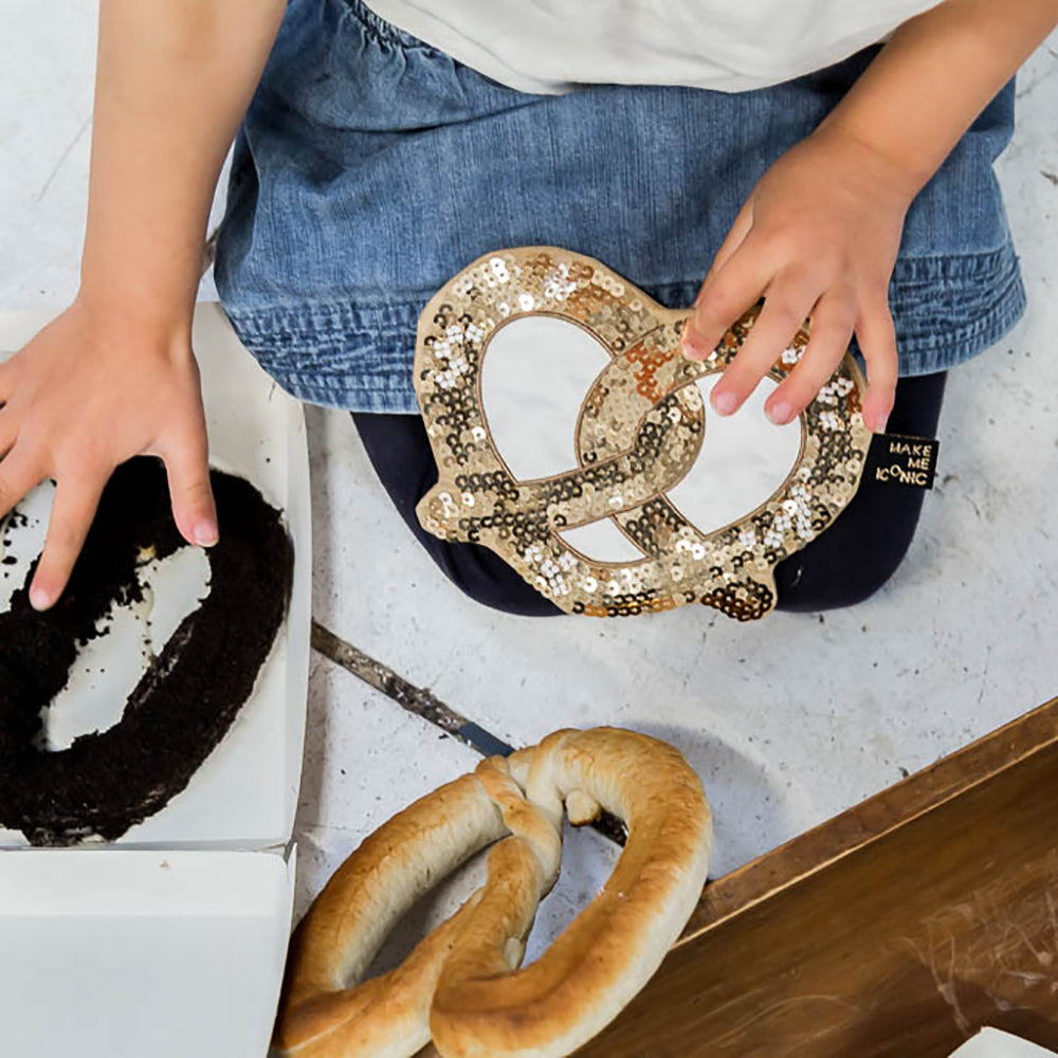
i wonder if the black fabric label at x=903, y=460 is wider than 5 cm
No.
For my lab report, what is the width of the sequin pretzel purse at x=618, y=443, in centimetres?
16.8 cm.
